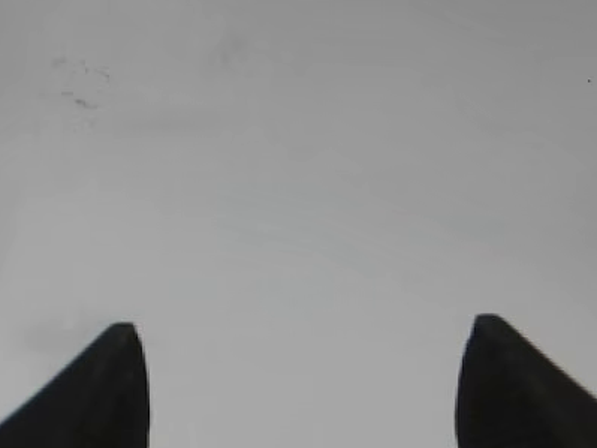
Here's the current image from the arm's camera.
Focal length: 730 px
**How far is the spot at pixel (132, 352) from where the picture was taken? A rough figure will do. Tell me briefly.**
11 centimeters, roughly.

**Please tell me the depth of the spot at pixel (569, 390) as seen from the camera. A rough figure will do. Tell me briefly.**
The depth is 9 centimeters.

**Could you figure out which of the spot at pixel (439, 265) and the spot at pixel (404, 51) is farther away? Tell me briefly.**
I think the spot at pixel (404, 51).

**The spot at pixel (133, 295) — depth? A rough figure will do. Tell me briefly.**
It's roughly 36 centimeters from the lens.

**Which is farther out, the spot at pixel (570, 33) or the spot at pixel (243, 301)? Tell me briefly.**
Looks like the spot at pixel (570, 33).

